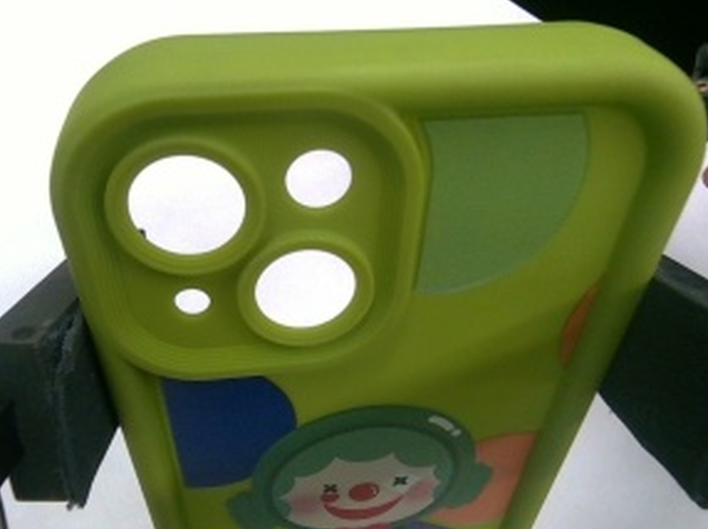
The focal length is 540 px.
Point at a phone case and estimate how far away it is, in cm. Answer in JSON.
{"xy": [365, 208], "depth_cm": 6.4}
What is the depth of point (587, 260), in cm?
7.1
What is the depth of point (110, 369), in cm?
7.4
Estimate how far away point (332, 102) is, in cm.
5.5
